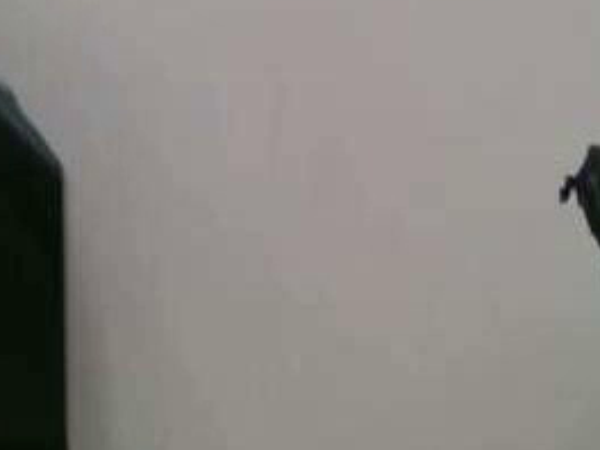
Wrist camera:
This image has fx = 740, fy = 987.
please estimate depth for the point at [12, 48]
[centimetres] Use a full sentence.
The point at [12, 48] appears at a camera distance of 42.0 centimetres.
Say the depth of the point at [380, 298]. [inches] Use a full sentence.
The camera is separated from the point at [380, 298] by 19.4 inches.
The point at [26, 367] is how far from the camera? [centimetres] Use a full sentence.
The distance from the camera to the point at [26, 367] is 40.6 centimetres.
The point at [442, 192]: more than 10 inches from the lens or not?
Yep
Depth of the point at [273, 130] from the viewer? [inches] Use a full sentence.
The point at [273, 130] has a depth from the camera of 18.1 inches.
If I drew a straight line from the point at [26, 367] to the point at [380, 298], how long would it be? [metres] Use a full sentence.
The Euclidean distance from the point at [26, 367] to the point at [380, 298] measures 0.224 metres.
